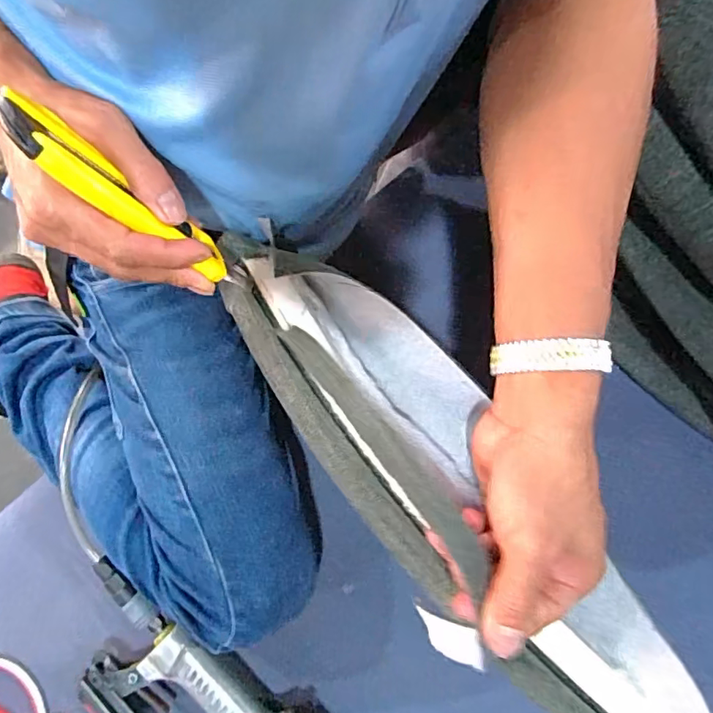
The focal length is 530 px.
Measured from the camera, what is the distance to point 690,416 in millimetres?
560

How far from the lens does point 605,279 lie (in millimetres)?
292

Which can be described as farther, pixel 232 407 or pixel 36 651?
pixel 36 651

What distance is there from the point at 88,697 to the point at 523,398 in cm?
45.9

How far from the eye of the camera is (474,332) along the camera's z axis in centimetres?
57.2

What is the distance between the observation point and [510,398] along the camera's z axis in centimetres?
29.9

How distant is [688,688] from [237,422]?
0.313 m

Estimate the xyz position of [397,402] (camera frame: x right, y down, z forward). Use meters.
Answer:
(0.025, 0.031, 0.359)

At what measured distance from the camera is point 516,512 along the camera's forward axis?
0.886 feet

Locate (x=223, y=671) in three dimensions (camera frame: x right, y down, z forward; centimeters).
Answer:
(-11.5, 26.9, 44.2)

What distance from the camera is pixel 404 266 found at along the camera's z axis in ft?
2.003

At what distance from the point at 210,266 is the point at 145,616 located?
12.61 inches

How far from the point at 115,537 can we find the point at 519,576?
1.033ft

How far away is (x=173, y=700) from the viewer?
1.492 ft

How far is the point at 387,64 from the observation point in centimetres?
25.6

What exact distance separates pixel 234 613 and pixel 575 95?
399 millimetres

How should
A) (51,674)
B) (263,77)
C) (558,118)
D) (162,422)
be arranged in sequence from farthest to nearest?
(51,674)
(162,422)
(558,118)
(263,77)

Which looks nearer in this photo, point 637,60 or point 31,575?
point 637,60

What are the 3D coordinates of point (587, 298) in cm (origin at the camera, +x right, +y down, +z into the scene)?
(11.6, -3.0, 28.9)

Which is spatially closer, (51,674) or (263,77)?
(263,77)

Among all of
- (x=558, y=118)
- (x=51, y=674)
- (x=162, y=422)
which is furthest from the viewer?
(x=51, y=674)

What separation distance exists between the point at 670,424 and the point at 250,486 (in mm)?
436

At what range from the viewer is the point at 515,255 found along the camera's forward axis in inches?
11.77
